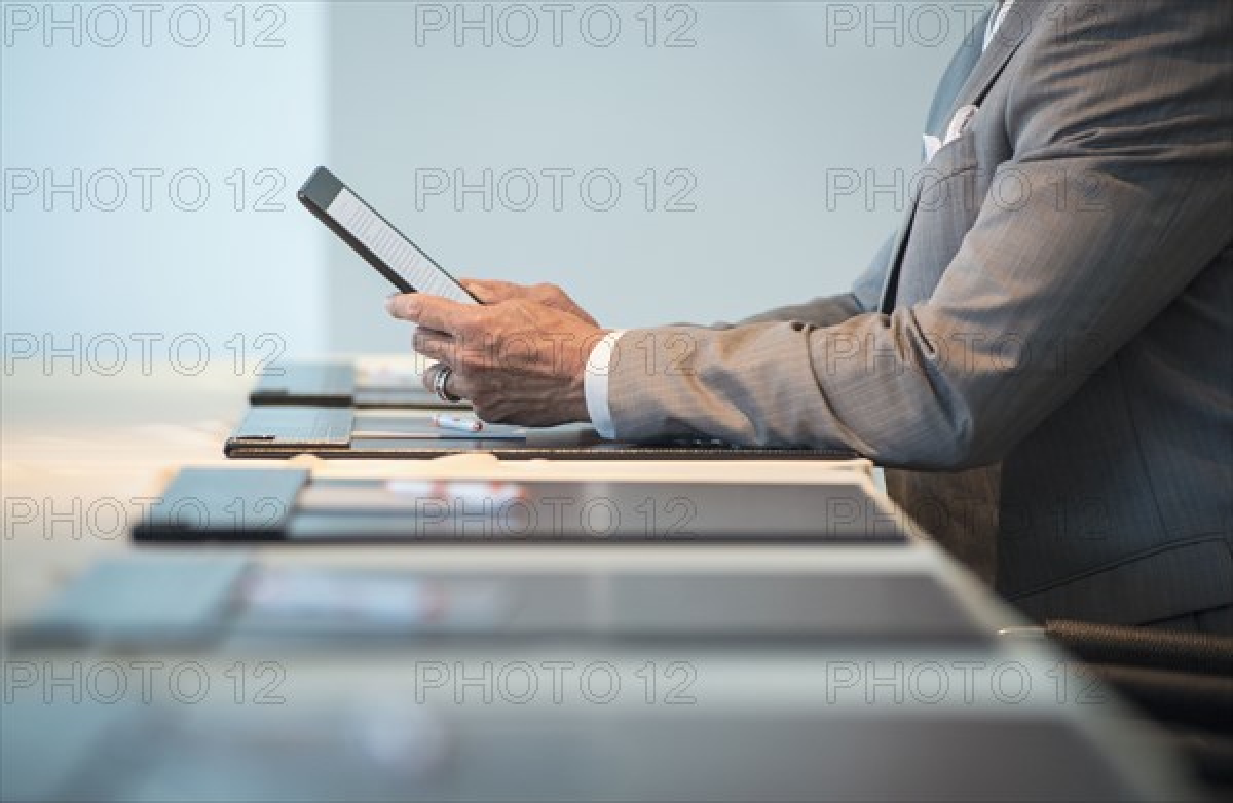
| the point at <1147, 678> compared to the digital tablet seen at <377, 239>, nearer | the point at <1147, 678> |
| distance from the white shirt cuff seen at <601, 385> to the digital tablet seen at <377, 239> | 0.21 m |
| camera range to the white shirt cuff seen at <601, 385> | 1.79 m |
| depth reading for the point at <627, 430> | 1.80 m |
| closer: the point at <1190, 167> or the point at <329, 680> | the point at <329, 680> |
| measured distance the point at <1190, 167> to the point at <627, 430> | 0.45 m |
